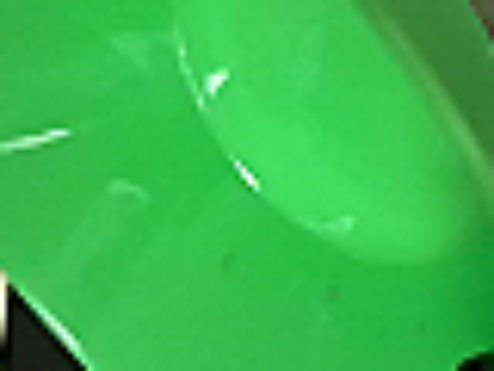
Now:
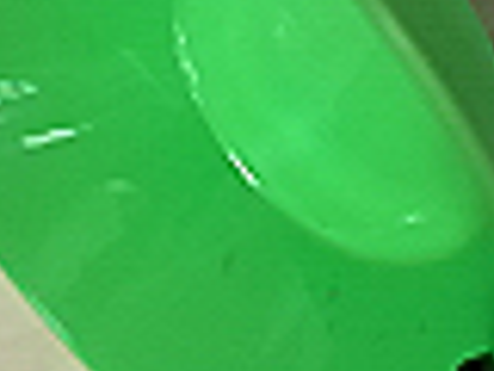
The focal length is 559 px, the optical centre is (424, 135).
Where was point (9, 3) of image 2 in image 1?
out of view
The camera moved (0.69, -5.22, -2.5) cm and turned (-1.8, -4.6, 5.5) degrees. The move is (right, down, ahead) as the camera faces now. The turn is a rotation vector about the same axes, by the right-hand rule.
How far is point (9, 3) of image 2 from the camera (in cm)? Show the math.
In image 1: out of view, so can't triangulate
Estimated depth ≈ 18.0 cm
